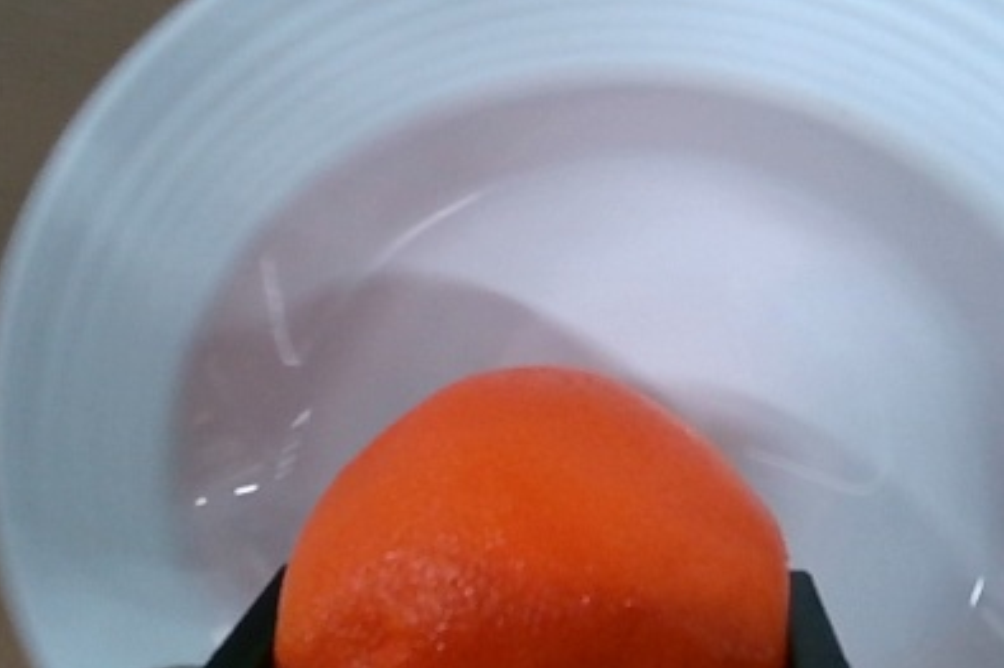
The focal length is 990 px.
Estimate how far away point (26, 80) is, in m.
0.178
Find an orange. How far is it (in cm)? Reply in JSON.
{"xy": [529, 643], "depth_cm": 11.6}
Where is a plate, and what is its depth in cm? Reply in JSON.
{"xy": [748, 135], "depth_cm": 15.9}
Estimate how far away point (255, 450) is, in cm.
17.9
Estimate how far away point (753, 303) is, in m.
0.167
